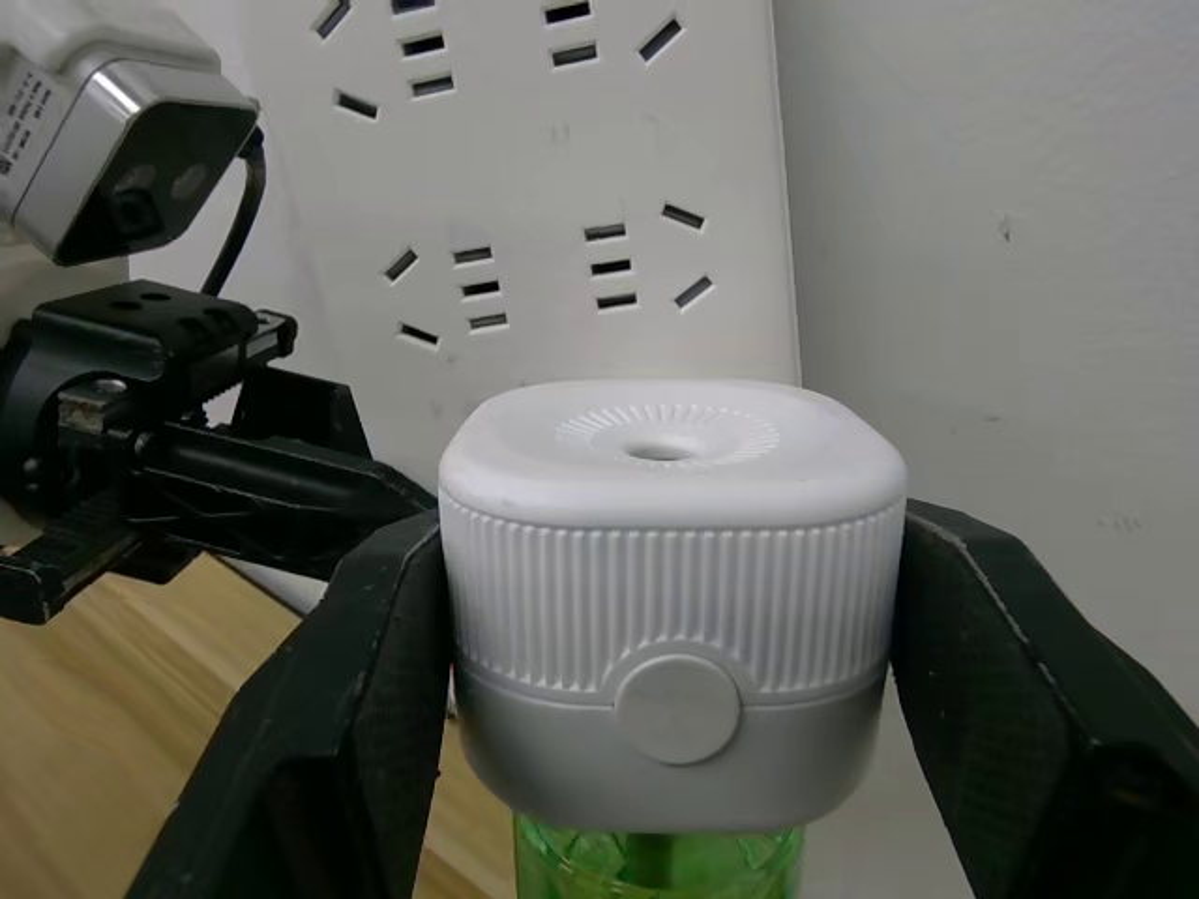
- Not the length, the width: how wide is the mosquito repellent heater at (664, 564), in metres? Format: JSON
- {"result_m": 0.050}
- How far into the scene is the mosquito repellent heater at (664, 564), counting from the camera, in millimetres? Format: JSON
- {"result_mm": 73}
